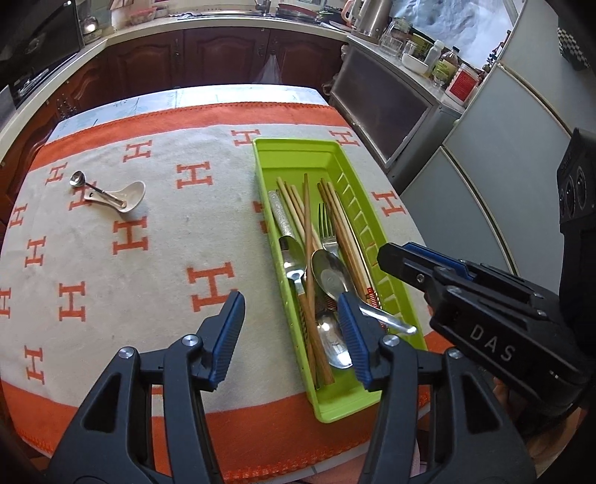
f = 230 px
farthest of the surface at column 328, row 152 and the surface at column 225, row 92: the surface at column 225, row 92
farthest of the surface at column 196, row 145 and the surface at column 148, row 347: the surface at column 196, row 145
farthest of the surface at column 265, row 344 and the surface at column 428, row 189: the surface at column 428, row 189
